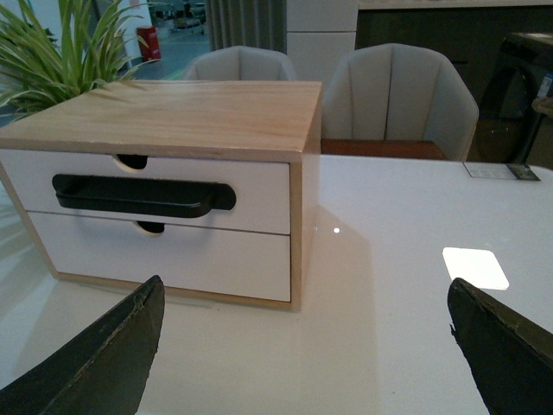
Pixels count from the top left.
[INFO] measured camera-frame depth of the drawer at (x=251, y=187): 329 mm
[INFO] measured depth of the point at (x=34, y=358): 383 mm
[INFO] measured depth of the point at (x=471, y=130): 1063 mm
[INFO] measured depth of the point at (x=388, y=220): 598 mm
